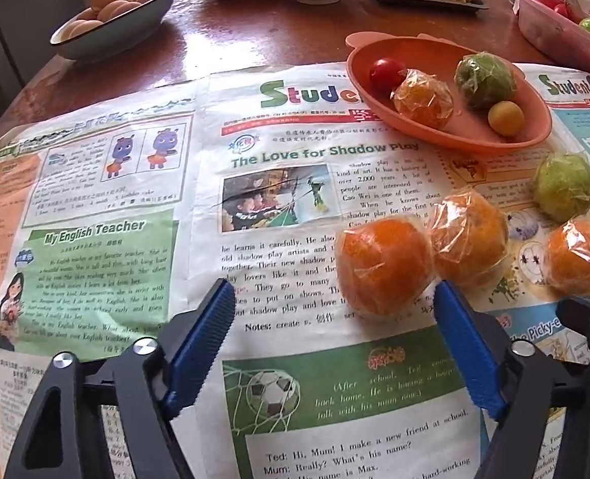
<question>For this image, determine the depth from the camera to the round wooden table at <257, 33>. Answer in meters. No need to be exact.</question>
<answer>Its depth is about 0.28 m.</answer>
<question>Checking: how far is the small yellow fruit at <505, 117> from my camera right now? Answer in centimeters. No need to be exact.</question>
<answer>About 17 cm from the camera.</answer>
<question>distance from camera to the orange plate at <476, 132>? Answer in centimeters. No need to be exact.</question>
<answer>Somewhere near 18 cm.</answer>
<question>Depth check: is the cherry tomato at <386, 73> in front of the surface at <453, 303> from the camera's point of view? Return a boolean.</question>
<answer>False</answer>
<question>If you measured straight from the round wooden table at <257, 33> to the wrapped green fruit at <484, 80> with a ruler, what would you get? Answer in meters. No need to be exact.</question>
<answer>My estimate is 0.23 m.</answer>
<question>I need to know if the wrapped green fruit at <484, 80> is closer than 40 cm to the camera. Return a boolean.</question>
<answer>True</answer>
